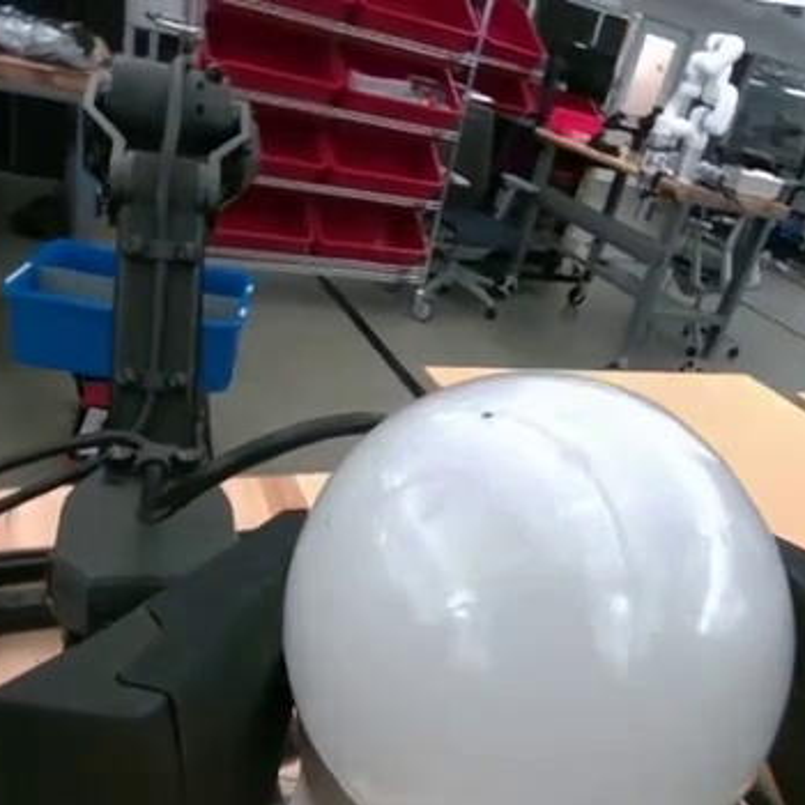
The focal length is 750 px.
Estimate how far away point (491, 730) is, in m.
0.070
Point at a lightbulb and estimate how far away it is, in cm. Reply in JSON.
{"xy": [534, 610], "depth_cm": 7.1}
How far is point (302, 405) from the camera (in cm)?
247.6
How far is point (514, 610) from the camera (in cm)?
7.1
